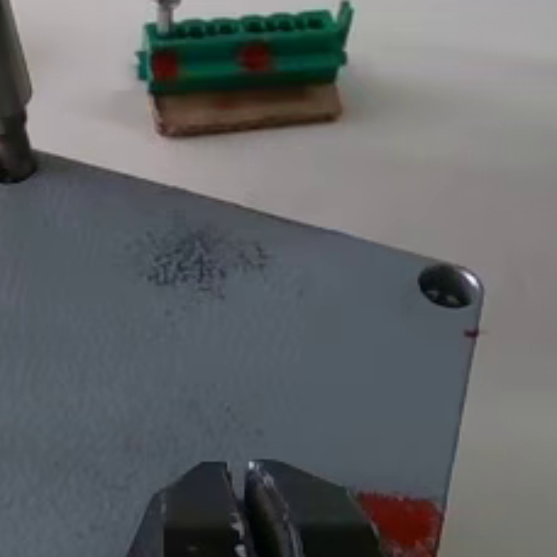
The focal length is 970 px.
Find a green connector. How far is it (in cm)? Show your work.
Position in the image: (252, 50)
Opposite edges: (137, 66), (345, 40)
Size in the image = √((345 − 137)² + (66 − 40)²) = 210 px
Actual size ≈ 4.8 cm
Depth = focal length × actual size / size in the image = 970 × 4.8 / 210 = 22.2 cm
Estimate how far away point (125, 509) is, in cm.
10.7
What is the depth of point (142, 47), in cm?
22.1
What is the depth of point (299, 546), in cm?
7.7
